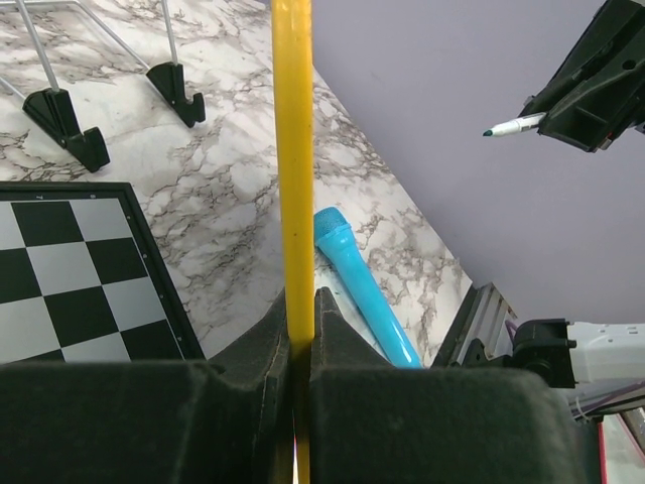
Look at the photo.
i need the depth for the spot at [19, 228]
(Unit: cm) 25.7
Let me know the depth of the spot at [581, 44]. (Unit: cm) 30.1
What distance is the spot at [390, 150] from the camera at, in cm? 83.2
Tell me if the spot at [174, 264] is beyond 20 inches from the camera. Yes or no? No
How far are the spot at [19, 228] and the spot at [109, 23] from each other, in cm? 31.7
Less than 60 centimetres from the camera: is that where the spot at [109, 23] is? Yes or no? Yes
